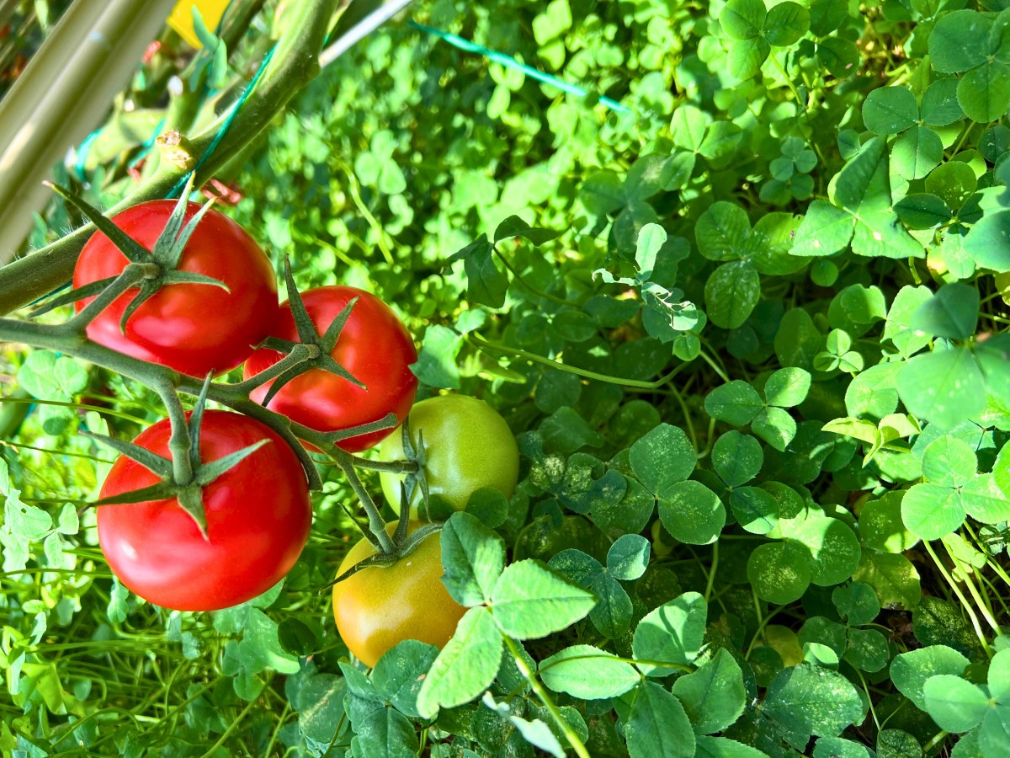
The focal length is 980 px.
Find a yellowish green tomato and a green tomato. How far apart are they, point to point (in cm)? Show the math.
Yellowish green tomato: pixel (394, 600), depth ≈ 35.2 cm
Green tomato: pixel (454, 451), depth ≈ 38.1 cm
Difference in the image plane ≈ 5.5 cm
Depth difference = 38.1 − 35.2 = 2.9 cm
Total distance = √(difference in the image plane² + depth difference²) = √(5.5² + 2.9²) = 6.2 cm
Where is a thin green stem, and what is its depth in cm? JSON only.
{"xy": [571, 368], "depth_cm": 37.7}
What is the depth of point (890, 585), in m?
0.34
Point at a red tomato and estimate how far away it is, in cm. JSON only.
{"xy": [231, 511], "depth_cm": 30.7}
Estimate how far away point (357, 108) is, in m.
0.62
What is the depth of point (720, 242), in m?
0.38
